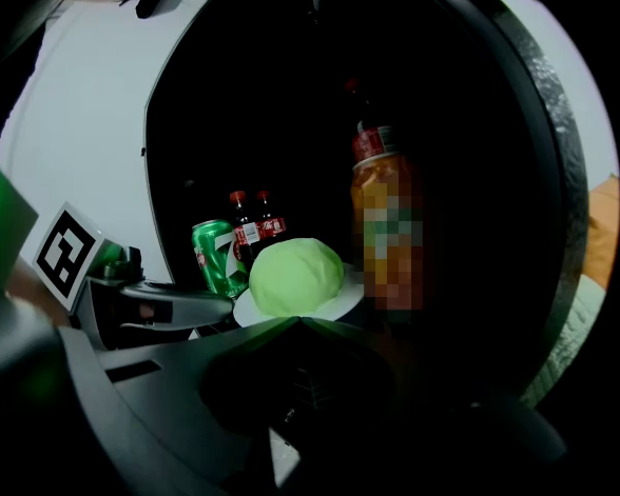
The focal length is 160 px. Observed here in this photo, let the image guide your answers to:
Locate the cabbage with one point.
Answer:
(295, 277)

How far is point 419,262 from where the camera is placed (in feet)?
0.308

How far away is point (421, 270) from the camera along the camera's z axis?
94mm

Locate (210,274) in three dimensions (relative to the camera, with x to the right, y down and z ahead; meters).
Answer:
(-0.135, 0.037, 0.193)

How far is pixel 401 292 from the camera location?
0.335ft

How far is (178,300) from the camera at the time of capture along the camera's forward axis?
11.4 cm

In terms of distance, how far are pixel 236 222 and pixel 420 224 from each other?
0.799 ft

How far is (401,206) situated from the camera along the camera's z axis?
0.090 metres

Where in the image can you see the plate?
[344, 297]

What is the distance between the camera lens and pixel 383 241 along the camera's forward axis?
100 mm

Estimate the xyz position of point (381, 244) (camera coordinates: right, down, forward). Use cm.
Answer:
(4.7, -0.2, 10.1)

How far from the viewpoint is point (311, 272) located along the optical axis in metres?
0.124

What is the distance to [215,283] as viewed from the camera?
19.6 centimetres

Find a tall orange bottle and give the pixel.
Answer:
(386, 229)

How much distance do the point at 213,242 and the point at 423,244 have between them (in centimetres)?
22.3
